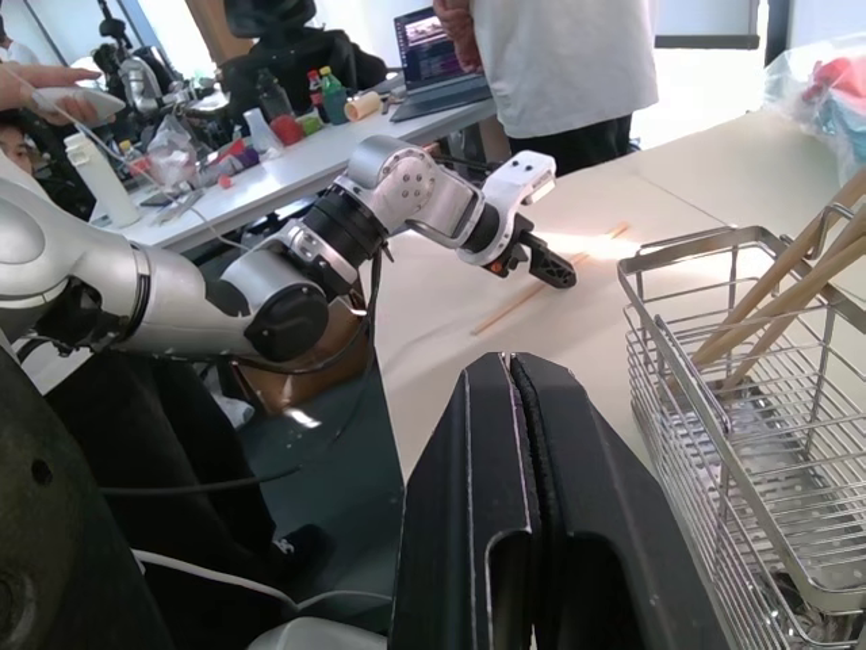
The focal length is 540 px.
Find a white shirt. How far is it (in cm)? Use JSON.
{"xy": [570, 64], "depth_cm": 94.1}
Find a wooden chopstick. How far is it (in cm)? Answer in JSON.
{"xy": [524, 297], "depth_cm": 55.9}
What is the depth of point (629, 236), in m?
0.599
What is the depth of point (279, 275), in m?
0.365
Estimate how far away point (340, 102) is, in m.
1.574
